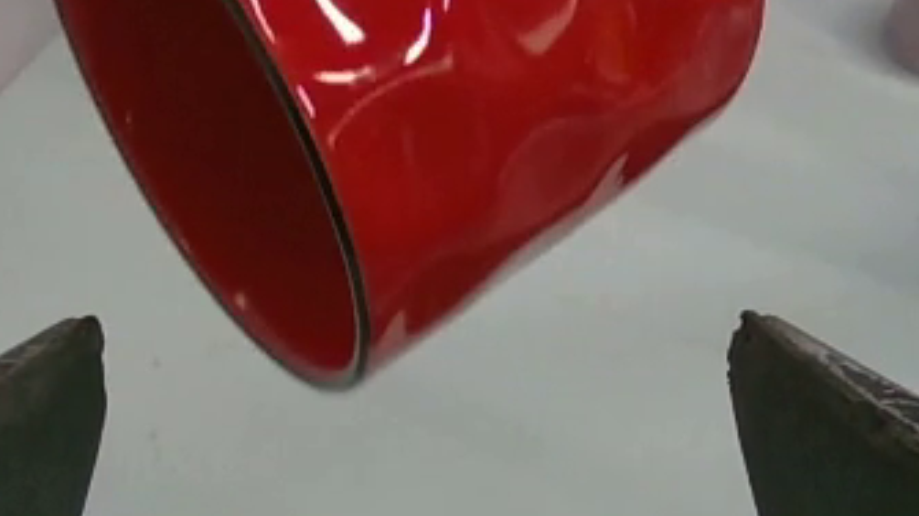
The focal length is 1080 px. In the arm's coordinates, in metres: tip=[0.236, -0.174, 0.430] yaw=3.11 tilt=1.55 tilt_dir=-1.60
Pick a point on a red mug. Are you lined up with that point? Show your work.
Red mug: at (399, 6)
Spot straight below the gripper: (415, 341)
Gap right in the picture ≈ 0.002 m
Gap up in the picture ≈ 0.023 m
Picture right, in the arm's axes = (cos(yaw), sin(yaw)) = (cos(3.11), sin(3.11)) = (-1.000, 0.032)
Picture up, in the arm's axes = (-sin(yaw), cos(yaw)) = (-0.032, -1.000)
Move = gap right × picture right + gap up × picture up = 0.002 × (-1.000, 0.032) + 0.023 × (-0.032, -1.000) = (-0.003, -0.023) m
Target = tip + move = (0.236, -0.174) + (-0.003, -0.023) = (0.233, -0.197) m
Length of the move = √((-0.003)² + (-0.023)²) = 0.023 m
Lined up (within 0.02 m)? 0.023 ≥ 0.02, so no
